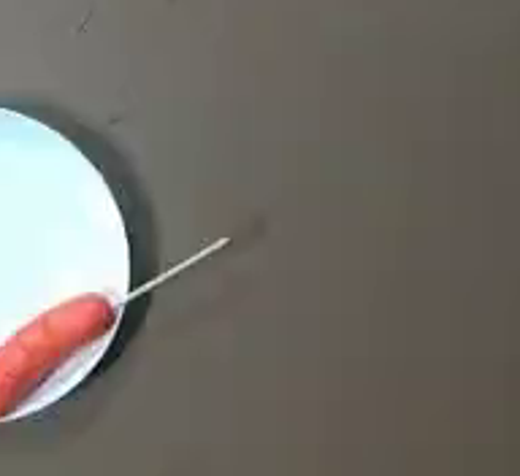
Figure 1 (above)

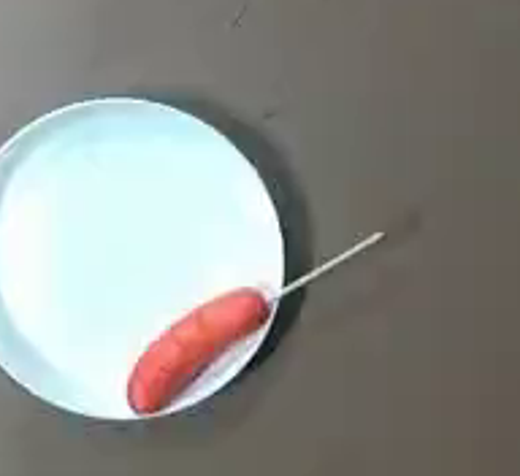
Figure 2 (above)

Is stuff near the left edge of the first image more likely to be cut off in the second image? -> no
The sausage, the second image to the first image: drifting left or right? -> left
